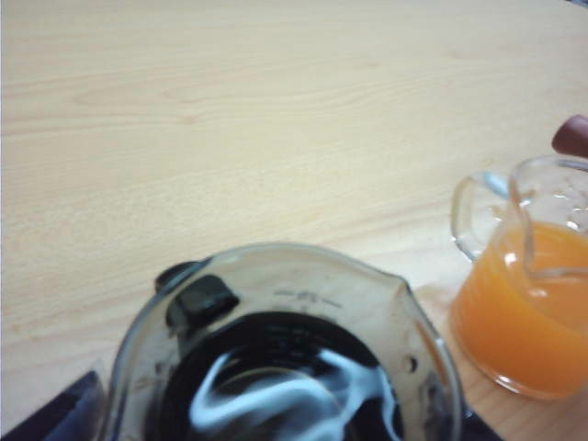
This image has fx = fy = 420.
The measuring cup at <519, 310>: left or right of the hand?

Right

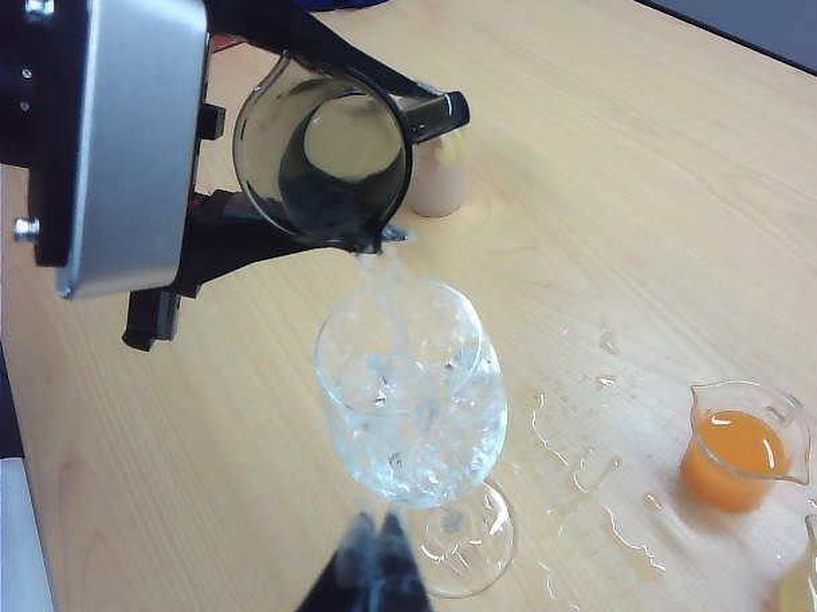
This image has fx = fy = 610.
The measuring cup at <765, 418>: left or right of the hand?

Right

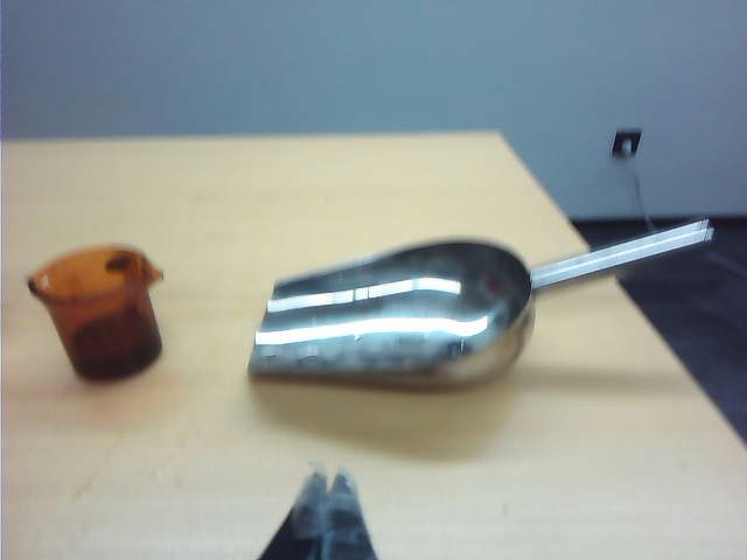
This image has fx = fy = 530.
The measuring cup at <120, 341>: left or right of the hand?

Left

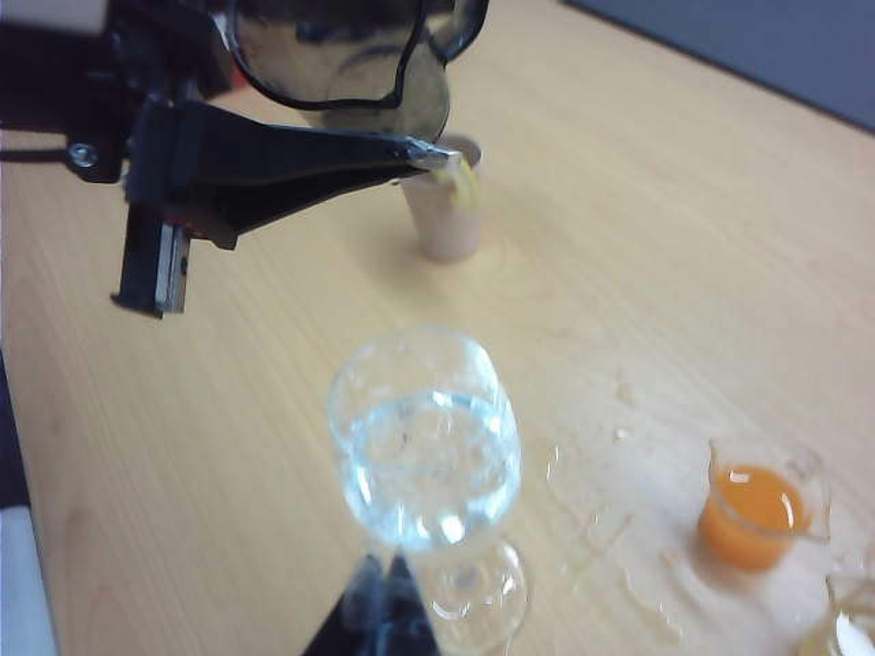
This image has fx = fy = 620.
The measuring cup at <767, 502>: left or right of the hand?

Right

